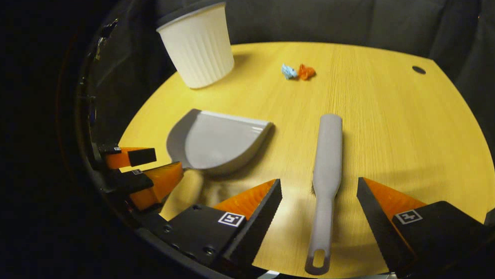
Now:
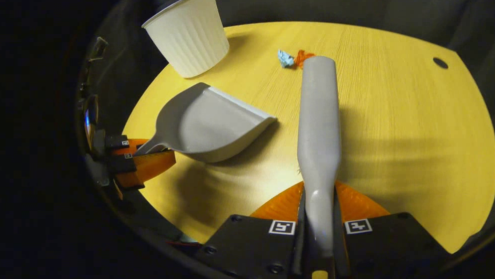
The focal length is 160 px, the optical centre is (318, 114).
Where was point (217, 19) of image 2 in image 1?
[225, 35]
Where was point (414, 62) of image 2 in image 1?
[398, 70]
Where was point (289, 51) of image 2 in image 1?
[292, 65]
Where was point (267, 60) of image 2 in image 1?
[270, 75]
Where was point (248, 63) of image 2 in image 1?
[254, 76]
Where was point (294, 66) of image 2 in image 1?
[296, 78]
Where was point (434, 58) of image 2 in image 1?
[415, 66]
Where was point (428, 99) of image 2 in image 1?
[414, 97]
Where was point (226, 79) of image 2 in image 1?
[235, 89]
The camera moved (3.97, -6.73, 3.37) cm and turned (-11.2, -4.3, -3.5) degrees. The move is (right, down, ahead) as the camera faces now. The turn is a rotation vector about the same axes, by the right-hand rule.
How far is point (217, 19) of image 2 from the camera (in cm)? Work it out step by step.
Match in image 1: (225, 35)
Lens distortion: too large to triangulate
Depth by eye: about 30.8 cm
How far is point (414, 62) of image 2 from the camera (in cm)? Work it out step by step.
Match in image 1: (398, 70)
Lens distortion: too large to triangulate
Depth by eye: about 38.3 cm
